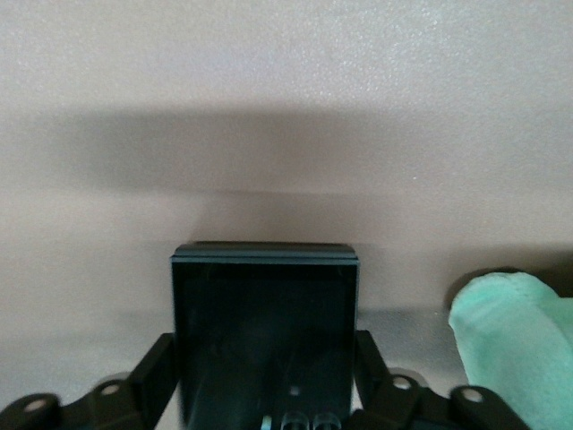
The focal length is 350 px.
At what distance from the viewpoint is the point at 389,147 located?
12.4 cm

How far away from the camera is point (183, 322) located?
13.7 centimetres

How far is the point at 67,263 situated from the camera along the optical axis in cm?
14.7

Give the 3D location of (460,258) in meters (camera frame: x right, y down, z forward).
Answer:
(0.068, 0.017, 0.137)

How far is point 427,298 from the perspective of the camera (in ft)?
0.47

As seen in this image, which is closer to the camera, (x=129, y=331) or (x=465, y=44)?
(x=465, y=44)

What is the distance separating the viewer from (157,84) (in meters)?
0.12

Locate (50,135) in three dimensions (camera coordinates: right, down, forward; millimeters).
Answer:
(-90, -30, 129)

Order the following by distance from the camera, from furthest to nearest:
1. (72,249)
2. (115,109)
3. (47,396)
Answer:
(72,249)
(115,109)
(47,396)

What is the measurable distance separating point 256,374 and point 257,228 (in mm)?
59

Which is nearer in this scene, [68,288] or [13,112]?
[13,112]

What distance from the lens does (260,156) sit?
12.8 centimetres

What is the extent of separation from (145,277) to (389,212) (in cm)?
10.5

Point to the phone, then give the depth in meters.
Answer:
(265,327), 0.137 meters

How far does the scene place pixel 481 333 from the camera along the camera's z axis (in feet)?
0.39

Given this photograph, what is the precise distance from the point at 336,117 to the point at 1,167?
0.13 meters

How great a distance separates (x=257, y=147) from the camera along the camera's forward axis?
12.7cm

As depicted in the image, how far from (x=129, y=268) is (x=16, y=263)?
0.165 ft
